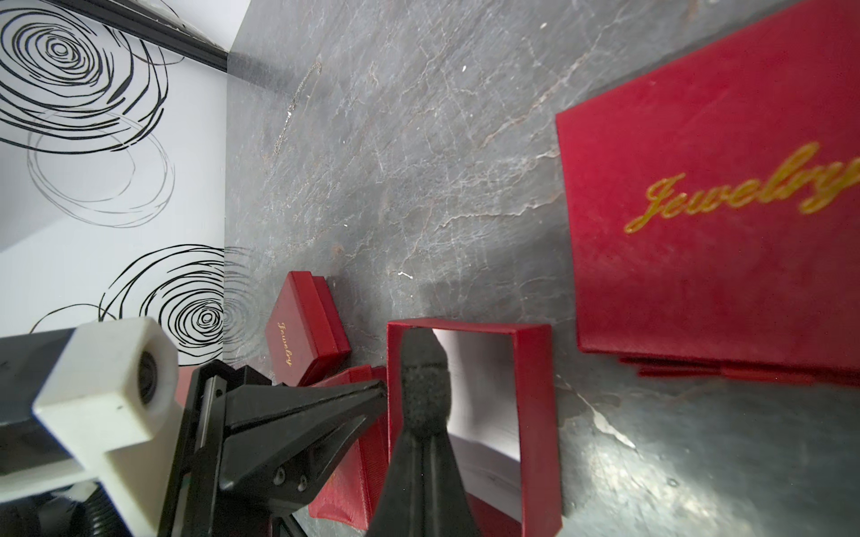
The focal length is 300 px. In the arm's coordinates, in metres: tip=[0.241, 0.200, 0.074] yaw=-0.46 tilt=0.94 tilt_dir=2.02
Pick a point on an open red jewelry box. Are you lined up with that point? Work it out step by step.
Open red jewelry box: pixel (535, 395)
Going straight down, the gripper lands at: (529, 389)
Gap right in the picture: about 0.011 m
Gap up in the picture: about 0.004 m
Picture right, in the arm's axes = (cos(yaw), sin(yaw)) = (cos(-0.46), sin(-0.46)) = (0.896, -0.444)
Picture up, in the arm's axes = (-sin(yaw), cos(yaw)) = (0.444, 0.896)
Move = gap right * picture right + gap up * picture up = 0.011 * (0.896, -0.444) + 0.004 * (0.444, 0.896) = (0.012, -0.001) m
New position = tip + move = (0.241, 0.200) + (0.012, -0.001) = (0.253, 0.199) m
Length of the move = sqrt(0.012^2 + (-0.001)^2) = 0.012 m
Lined up (within 0.02 m)? 0.012 < 0.02, so yes
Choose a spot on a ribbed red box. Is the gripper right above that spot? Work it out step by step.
Ribbed red box: pixel (366, 476)
Going straight down, the gripper lands at: (529, 389)
Gap right in the picture: about -0.084 m
Gap up in the picture: about -0.060 m
Picture right, in the arm's axes = (cos(yaw), sin(yaw)) = (cos(-0.46), sin(-0.46)) = (0.896, -0.444)
Picture up, in the arm's axes = (-sin(yaw), cos(yaw)) = (0.444, 0.896)
Move = gap right * picture right + gap up * picture up = -0.084 * (0.896, -0.444) + (-0.060) * (0.444, 0.896) = (-0.102, -0.016) m
New position = tip + move = (0.241, 0.200) + (-0.102, -0.016) = (0.139, 0.184) m
Length of the move = sqrt((-0.102)^2 + (-0.016)^2) = 0.103 m
Lined up (within 0.02 m)? 0.103 >= 0.02, so no
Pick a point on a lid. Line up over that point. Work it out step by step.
Lid: pixel (698, 210)
Going straight down, the gripper lands at: (529, 389)
Gap right in the picture: about 0.062 m
Gap up in the picture: about 0.066 m
Picture right, in the arm's axes = (cos(yaw), sin(yaw)) = (cos(-0.46), sin(-0.46)) = (0.896, -0.444)
Picture up, in the arm's axes = (-sin(yaw), cos(yaw)) = (0.444, 0.896)
Move = gap right * picture right + gap up * picture up = 0.062 * (0.896, -0.444) + 0.066 * (0.444, 0.896) = (0.085, 0.032) m
New position = tip + move = (0.241, 0.200) + (0.085, 0.032) = (0.326, 0.232) m
Length of the move = sqrt(0.085^2 + 0.032^2) = 0.091 m
Lined up already (within 0.02 m)? 0.091 >= 0.02, so no
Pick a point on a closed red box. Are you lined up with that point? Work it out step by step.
Closed red box: pixel (302, 334)
Going straight down, the gripper lands at: (529, 389)
Gap right in the picture: about -0.176 m
Gap up in the picture: about 0.006 m
Picture right, in the arm's axes = (cos(yaw), sin(yaw)) = (cos(-0.46), sin(-0.46)) = (0.896, -0.444)
Picture up, in the arm's axes = (-sin(yaw), cos(yaw)) = (0.444, 0.896)
Move = gap right * picture right + gap up * picture up = -0.176 * (0.896, -0.444) + 0.006 * (0.444, 0.896) = (-0.155, 0.084) m
New position = tip + move = (0.241, 0.200) + (-0.155, 0.084) = (0.086, 0.284) m
Length of the move = sqrt((-0.155)^2 + 0.084^2) = 0.176 m
Lined up (within 0.02 m)? 0.176 >= 0.02, so no
